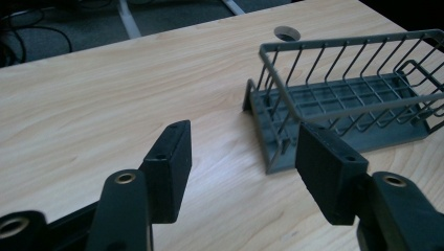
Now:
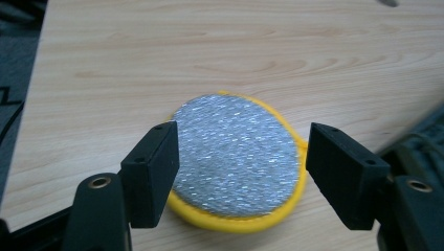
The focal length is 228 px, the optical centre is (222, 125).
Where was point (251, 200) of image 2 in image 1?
out of view
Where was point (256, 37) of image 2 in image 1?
[140, 140]
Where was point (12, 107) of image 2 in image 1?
out of view
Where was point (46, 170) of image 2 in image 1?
out of view
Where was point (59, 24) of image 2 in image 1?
out of view
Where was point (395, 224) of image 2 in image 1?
on the gripper
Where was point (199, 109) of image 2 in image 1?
out of view
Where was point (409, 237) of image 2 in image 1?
on the gripper
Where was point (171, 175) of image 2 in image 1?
on the gripper
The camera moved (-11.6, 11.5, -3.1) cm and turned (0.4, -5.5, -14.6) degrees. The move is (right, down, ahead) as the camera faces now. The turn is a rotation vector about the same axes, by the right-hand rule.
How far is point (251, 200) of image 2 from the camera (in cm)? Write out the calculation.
Match in image 1: out of view, so can't triangulate
Depth ≈ 15.4 cm
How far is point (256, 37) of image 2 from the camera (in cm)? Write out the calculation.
Match in image 1: (140, 140)
Lens distortion: small
Corrected for the turn = (140, 140) rotated by (-0.4, 5.5, 14.6) degrees = (162, 123)
Disparity in x = 162 - 256 = -94 px
Pixels from centre = 162 - 222 = -60 px
Depth = (focal length · move right - pixels from centre · move ahead) / disparity = (228 · (-11.6) - (-60) · (-3.1)) / (-94) = (-2644.8 - 186) / (-94) = -2830.8 / (-94) = 30.1 cm
